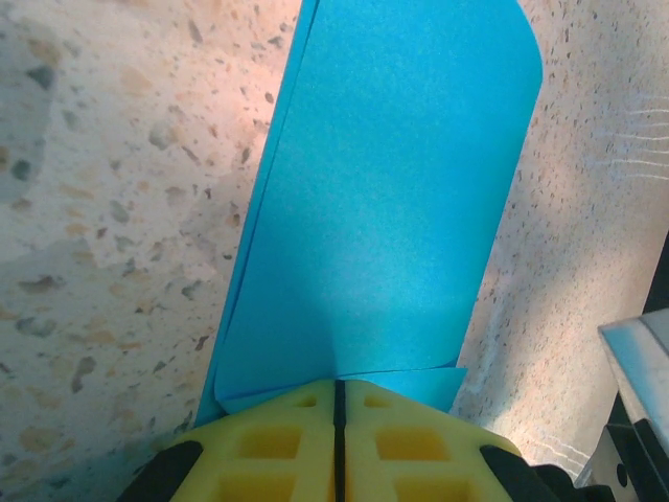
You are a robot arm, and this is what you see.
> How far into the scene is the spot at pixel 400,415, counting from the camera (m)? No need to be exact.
0.07
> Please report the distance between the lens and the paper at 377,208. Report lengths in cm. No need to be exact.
9
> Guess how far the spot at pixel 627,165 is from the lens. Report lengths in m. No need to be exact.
0.26
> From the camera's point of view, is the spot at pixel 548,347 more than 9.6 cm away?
yes
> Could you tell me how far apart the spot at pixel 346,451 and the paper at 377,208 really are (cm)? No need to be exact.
5
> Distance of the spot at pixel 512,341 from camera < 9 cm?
no
